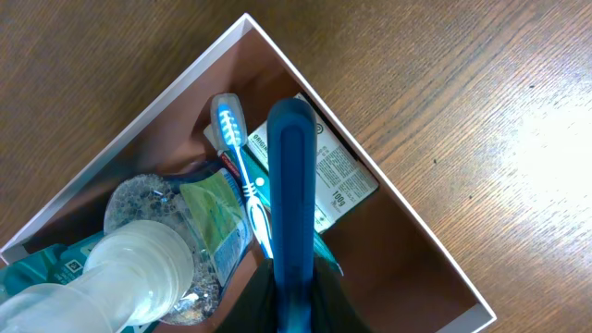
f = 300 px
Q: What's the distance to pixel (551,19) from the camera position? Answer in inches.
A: ~8.2 in
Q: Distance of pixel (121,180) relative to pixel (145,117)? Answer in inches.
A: ~3.1 in
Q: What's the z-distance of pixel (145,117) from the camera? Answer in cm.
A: ~15.2 cm
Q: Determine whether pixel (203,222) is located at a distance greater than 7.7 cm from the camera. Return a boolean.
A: True
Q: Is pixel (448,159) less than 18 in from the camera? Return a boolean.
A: True
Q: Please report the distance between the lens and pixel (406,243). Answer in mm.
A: ~234 mm
